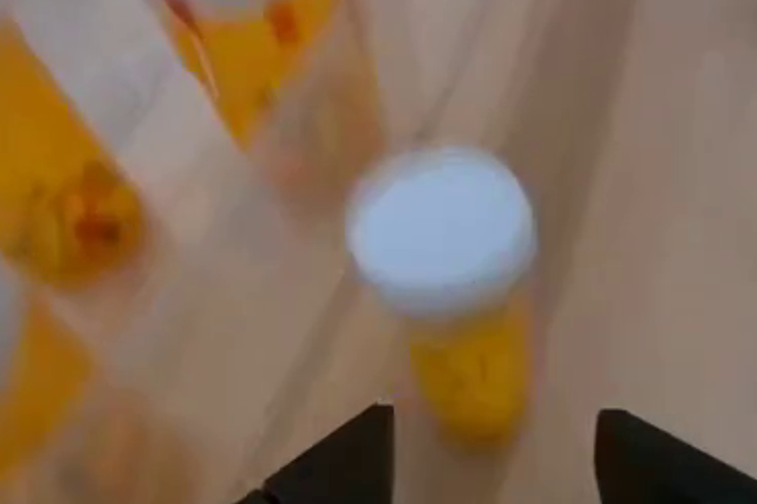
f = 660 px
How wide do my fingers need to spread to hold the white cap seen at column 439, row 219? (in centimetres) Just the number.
2.6
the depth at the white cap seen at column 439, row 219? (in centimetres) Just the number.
9.4
